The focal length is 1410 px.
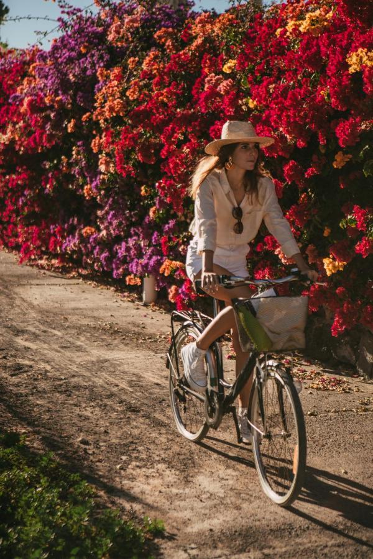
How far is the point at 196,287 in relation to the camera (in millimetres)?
8414

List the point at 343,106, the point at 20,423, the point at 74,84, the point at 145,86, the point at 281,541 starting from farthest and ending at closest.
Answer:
the point at 74,84
the point at 145,86
the point at 343,106
the point at 20,423
the point at 281,541

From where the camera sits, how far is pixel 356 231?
11039 millimetres

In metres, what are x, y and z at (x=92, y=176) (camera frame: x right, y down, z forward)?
(-1.30, -1.44, 19.59)

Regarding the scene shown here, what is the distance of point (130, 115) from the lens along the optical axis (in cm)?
1612

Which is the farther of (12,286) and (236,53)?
(12,286)

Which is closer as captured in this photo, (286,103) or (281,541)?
(281,541)

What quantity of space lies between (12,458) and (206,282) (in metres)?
1.55

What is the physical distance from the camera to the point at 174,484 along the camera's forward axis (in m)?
7.54

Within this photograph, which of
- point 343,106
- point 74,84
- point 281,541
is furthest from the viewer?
point 74,84

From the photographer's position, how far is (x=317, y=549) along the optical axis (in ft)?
20.4

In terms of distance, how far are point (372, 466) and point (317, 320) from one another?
474cm

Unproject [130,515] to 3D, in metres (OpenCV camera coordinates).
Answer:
(-0.27, 1.14, 6.77)

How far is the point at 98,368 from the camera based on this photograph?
39.2ft

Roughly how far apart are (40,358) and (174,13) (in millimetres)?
8475

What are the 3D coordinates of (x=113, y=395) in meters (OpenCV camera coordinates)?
(-0.54, 0.86, 10.51)

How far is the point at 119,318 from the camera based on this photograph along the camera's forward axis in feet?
52.1

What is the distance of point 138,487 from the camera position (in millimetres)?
7449

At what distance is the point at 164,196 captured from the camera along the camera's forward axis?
52.6ft

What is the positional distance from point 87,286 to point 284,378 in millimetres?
13382

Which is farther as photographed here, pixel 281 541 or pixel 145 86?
pixel 145 86

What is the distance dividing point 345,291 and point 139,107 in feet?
17.6

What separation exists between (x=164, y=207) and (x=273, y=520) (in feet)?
31.8
